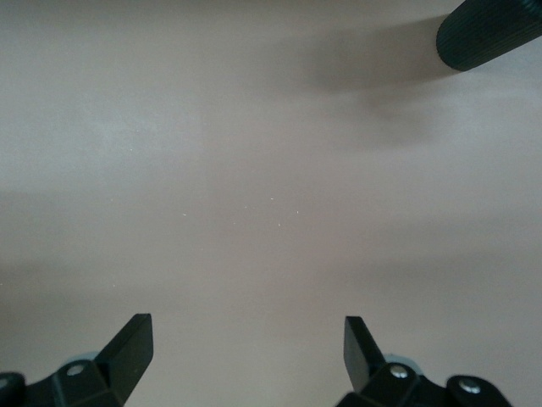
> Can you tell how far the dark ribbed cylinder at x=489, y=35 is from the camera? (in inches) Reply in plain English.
From where the picture was taken, the dark ribbed cylinder at x=489, y=35 is about 16.1 inches away.
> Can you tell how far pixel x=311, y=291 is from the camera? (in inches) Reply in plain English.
From where the picture was taken, pixel x=311, y=291 is about 23.4 inches away.
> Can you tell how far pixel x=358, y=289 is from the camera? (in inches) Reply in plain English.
From where the picture was taken, pixel x=358, y=289 is about 23.3 inches away.
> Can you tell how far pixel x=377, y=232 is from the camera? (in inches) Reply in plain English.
From where the picture was taken, pixel x=377, y=232 is about 22.8 inches away.
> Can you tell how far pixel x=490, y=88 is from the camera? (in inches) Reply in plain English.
From where the picture was taken, pixel x=490, y=88 is about 21.4 inches away.
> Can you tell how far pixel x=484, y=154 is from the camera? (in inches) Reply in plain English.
From where the picture was taken, pixel x=484, y=154 is about 22.0 inches away.
